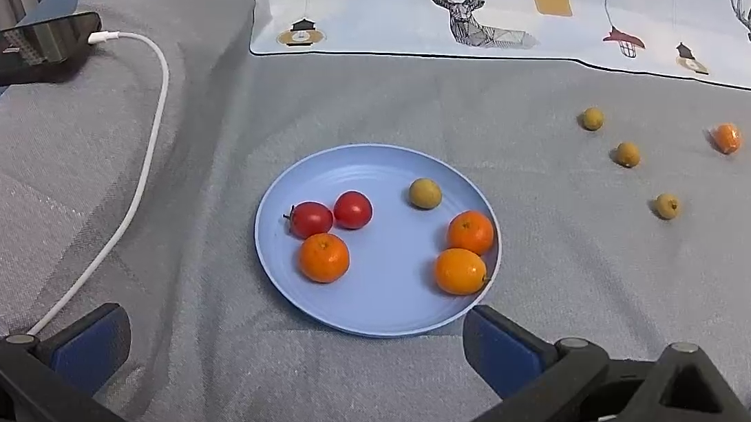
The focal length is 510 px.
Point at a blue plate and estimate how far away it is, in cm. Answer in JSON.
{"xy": [389, 295], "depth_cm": 37.9}
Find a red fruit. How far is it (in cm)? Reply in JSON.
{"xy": [308, 218], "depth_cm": 40.9}
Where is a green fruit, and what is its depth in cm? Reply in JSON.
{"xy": [423, 190], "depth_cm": 43.2}
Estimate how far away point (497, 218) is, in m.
0.43
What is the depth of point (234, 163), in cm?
49.7
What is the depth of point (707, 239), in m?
0.39
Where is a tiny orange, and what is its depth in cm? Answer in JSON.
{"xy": [323, 255], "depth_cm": 37.7}
